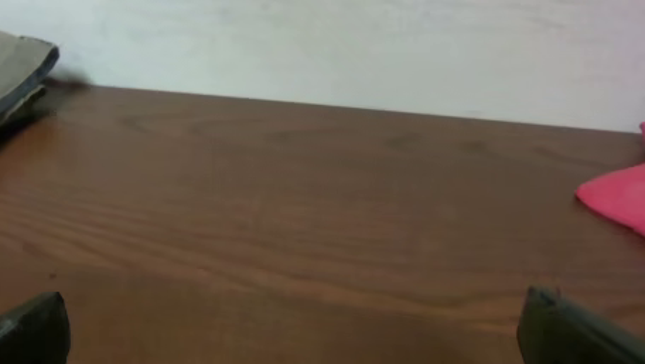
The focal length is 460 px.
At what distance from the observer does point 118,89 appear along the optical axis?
638 mm

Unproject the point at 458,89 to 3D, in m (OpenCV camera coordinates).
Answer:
(0.168, -0.115, 0.577)

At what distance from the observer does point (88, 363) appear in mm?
275

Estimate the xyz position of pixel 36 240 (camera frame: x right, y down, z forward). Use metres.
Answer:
(-0.237, 0.048, 0.364)

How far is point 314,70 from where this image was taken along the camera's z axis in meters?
0.585

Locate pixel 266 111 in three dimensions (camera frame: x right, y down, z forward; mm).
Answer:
(-74, -93, 595)

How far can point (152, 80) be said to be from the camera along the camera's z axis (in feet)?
2.058

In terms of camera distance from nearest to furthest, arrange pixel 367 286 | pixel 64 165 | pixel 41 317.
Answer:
pixel 41 317, pixel 367 286, pixel 64 165

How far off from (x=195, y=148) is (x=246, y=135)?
6.3cm

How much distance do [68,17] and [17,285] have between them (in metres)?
0.425

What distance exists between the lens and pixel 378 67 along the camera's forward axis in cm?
57.3

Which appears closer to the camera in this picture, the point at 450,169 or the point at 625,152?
the point at 450,169

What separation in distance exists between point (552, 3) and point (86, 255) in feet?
1.741

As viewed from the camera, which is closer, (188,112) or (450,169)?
(450,169)

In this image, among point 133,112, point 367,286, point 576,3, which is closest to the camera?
point 367,286

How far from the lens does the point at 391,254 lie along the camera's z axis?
37.5 cm

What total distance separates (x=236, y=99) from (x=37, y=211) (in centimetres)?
30.2

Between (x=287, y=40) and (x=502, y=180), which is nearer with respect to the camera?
(x=502, y=180)

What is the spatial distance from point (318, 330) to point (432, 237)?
13.8 centimetres

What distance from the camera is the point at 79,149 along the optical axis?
0.492 m

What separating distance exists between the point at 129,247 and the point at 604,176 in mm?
444

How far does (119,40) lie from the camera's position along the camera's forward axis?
60.2 cm

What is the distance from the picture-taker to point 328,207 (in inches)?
16.63
